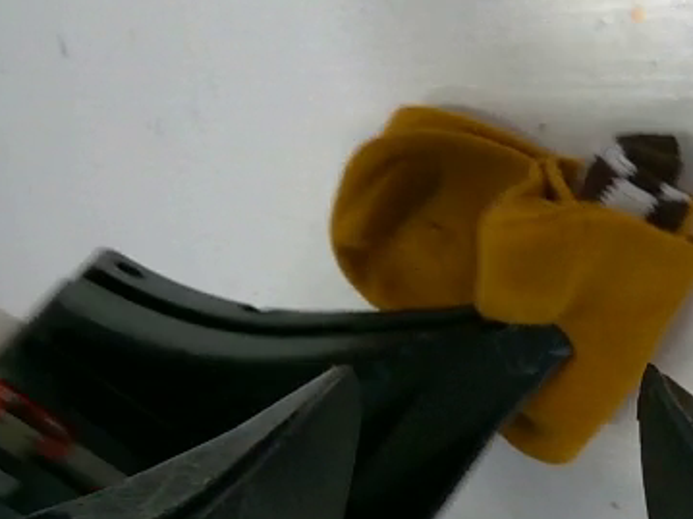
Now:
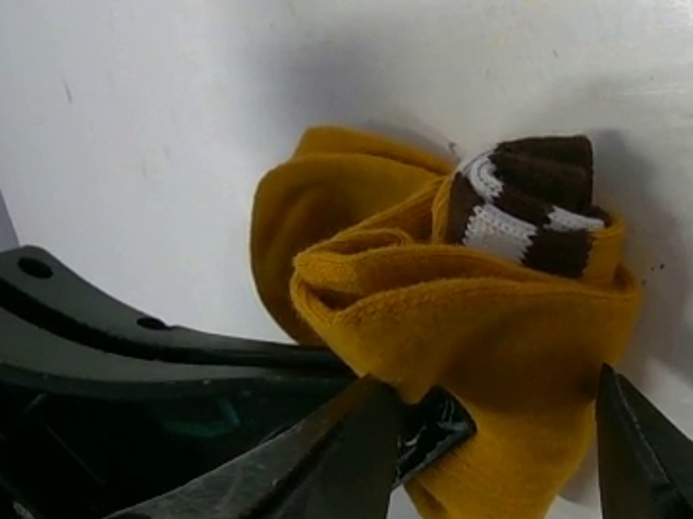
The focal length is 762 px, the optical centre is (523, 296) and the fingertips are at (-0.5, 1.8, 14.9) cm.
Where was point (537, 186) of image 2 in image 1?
[657, 168]
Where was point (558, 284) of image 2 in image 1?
[670, 236]
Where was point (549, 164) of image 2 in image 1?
[663, 148]
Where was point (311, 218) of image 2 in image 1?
[405, 185]
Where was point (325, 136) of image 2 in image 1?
[423, 114]
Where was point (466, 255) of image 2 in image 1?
[613, 210]
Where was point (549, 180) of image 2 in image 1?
[663, 165]
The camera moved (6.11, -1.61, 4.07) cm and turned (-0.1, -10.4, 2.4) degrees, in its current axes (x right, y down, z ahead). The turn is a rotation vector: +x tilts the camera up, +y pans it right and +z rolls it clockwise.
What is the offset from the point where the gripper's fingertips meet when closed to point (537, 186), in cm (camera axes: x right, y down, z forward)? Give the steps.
Same point in image 1: (657, 168)
Lens distortion: small
With the camera's turn undone = (657, 168) rotated by (0.1, 10.4, -2.4) degrees = (800, 151)
Parallax in x = 800 − 537 = 263 px
Pixels from centre = 800 − 523 = 277 px
Depth = (focal length × move right − pixels from centre × move ahead) ÷ parallax = (762 × 6.11 − 277 × 4.07) ÷ 263 = (4655.82 − 1127.39) ÷ 263 = 3528.43 ÷ 263 = 13.4 cm
Right of the camera = (x − centre x) × depth ÷ focal length = (537 − 523) × 13.4 ÷ 762 = 0.2 cm
Down from the camera = (y − centre y) × depth ÷ focal length = (186 − 296) × 13.4 ÷ 762 = -1.9 cm
From the fingertips = (right, down, depth) − fingertips = (0.2, -1.9, 13.4) − (-0.5, 1.8, 14.9) = (0.7, -3.7, -1.5) cm
Would the fingertips close on that exact spot? no
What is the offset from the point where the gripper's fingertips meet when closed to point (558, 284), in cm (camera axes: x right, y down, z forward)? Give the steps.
Same point in image 1: (670, 236)
Lens distortion: small
With the camera's turn undone = (670, 236) rotated by (0.1, 10.4, -2.4) degrees = (817, 222)
Parallax in x = 817 − 558 = 259 px
Pixels from centre = 817 − 523 = 294 px
Depth = (focal length × move right − pixels from centre × move ahead) ÷ parallax = (762 × 6.11 − 294 × 4.07) ÷ 259 = (4655.82 − 1196.58) ÷ 259 = 3459.24 ÷ 259 = 13.4 cm
Right of the camera = (x − centre x) × depth ÷ focal length = (558 − 523) × 13.4 ÷ 762 = 0.6 cm
Down from the camera = (y − centre y) × depth ÷ focal length = (284 − 296) × 13.4 ÷ 762 = -0.2 cm
From the fingertips = (right, down, depth) − fingertips = (0.6, -0.2, 13.4) − (-0.5, 1.8, 14.9) = (1.1, -2.0, -1.5) cm
Would the fingertips close on that exact spot? no
